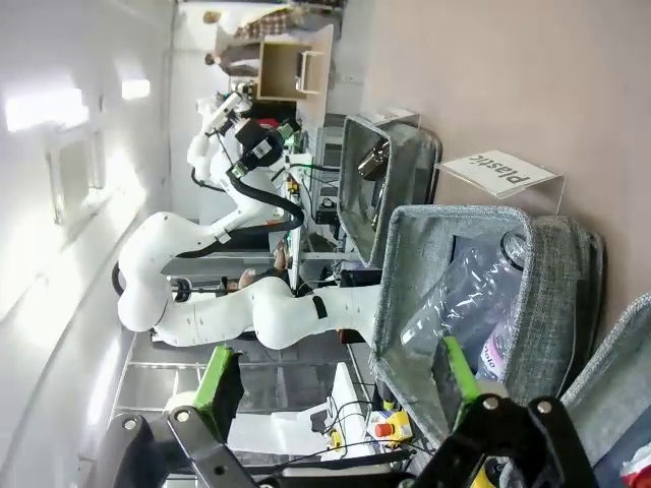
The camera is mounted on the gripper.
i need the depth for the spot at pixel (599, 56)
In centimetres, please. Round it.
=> 23 cm
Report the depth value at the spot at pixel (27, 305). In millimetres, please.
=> 1800 mm
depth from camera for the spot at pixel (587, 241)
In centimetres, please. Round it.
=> 25 cm
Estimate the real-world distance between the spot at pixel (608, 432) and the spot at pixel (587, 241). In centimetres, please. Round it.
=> 16 cm
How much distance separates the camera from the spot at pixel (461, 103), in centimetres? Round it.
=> 46 cm
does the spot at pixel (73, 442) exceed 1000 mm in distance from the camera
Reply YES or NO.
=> YES
